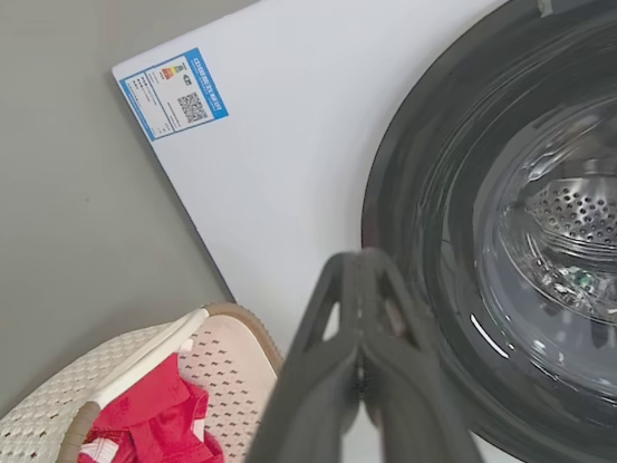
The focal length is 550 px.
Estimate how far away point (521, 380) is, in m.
0.547
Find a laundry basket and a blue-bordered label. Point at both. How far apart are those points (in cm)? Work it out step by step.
Laundry basket: at (231, 362), depth ≈ 51.7 cm
Blue-bordered label: at (172, 94), depth ≈ 52.3 cm
Difference across the image ≈ 26.4 cm
Depth difference = 52.3 - 51.7 = 0.6 cm
Total distance = sqrt(difference across the image^2 + depth difference^2) = sqrt(26.4^2 + 0.6^2) = 26.4 cm
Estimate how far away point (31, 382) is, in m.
0.435
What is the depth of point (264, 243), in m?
0.575
